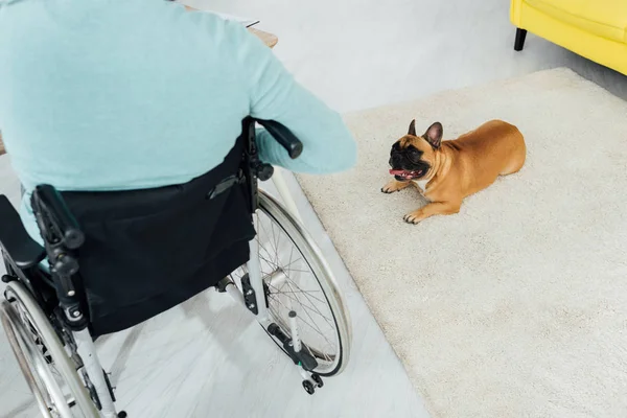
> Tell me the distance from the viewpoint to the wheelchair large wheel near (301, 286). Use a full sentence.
The wheelchair large wheel near (301, 286) appears at a camera distance of 2.69 m.
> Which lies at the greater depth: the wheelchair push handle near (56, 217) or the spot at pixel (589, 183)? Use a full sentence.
Of the wheelchair push handle near (56, 217) and the spot at pixel (589, 183), the one with the larger depth is the spot at pixel (589, 183).
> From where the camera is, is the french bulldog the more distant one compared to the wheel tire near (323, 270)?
yes
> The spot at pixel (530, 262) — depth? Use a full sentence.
The spot at pixel (530, 262) appears at a camera distance of 2.73 m.
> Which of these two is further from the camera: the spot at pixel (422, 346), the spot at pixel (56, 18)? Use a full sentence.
Between the spot at pixel (56, 18) and the spot at pixel (422, 346), the one that lies farther from the camera is the spot at pixel (422, 346).
